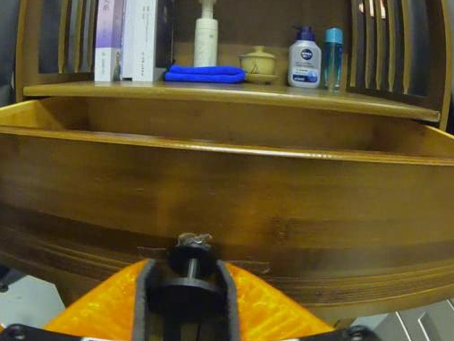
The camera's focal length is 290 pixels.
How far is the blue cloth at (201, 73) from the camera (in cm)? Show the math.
Real size ≈ 12.9 cm
Edges: (165, 72), (244, 75)
Apparent size = √((244 − 165)² + (75 − 72)²) = 79 px
Depth = focal length × real size / apparent size = 290 × 12.9 / 79 = 47.4 cm
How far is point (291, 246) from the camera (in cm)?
14.6
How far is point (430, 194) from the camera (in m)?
0.127
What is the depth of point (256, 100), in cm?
28.6
